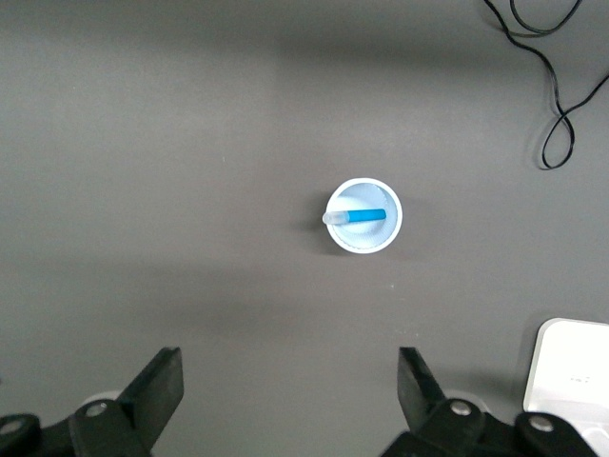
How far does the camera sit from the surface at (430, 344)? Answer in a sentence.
The depth is 0.559 m.
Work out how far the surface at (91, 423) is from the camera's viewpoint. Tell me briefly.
Close to 0.100 m.
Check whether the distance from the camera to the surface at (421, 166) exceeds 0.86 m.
no
